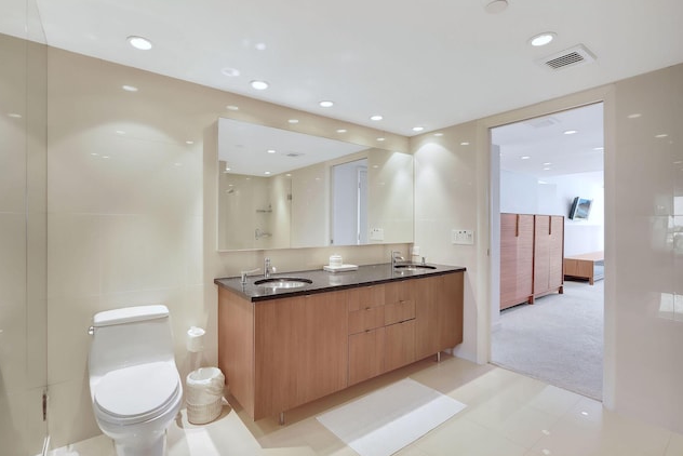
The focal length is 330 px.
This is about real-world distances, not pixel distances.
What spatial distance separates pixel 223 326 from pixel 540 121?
11.1 feet

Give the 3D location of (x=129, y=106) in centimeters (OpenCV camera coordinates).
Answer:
(-136, -78, 211)

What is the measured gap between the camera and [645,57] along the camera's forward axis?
198 centimetres

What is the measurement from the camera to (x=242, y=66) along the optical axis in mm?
2092

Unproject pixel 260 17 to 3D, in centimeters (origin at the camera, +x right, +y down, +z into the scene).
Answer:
(-40, -103, 162)

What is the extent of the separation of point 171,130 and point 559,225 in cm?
672

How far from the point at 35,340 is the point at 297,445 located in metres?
1.51

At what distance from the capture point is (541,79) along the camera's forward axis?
7.48 ft

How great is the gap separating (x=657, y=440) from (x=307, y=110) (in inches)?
131

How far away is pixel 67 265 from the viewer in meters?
1.93

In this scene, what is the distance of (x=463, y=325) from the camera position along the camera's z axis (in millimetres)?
3246

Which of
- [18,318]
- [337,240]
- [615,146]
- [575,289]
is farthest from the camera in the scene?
[575,289]

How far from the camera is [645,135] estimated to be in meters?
2.17

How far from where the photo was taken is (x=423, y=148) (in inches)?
142

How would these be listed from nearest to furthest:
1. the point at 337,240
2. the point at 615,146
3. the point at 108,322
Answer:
the point at 108,322, the point at 615,146, the point at 337,240

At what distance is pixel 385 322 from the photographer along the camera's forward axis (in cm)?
259

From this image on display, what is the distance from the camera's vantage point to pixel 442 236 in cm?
342

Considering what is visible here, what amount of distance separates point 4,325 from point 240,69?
1788 mm

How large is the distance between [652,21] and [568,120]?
1725 mm

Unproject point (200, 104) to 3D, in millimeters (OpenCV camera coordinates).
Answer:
(-1015, -891, 2369)

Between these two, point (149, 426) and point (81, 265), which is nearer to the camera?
point (149, 426)

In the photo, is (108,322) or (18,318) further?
(108,322)

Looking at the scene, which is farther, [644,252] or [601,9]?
[644,252]
